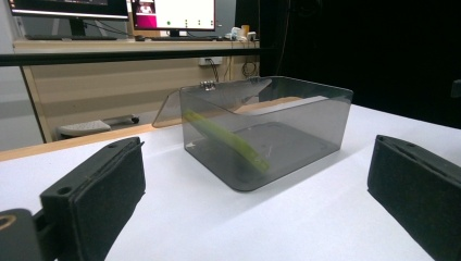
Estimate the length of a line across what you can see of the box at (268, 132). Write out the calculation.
Actual size ~ 25.1 cm
Edge pixels: (184, 140), (344, 125)
Size in pixels = sqrt((344 - 184)**2 + (140 - 125)**2) = 161 px
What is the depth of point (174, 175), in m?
0.313
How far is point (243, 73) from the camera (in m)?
1.853
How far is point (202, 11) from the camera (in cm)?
180.3
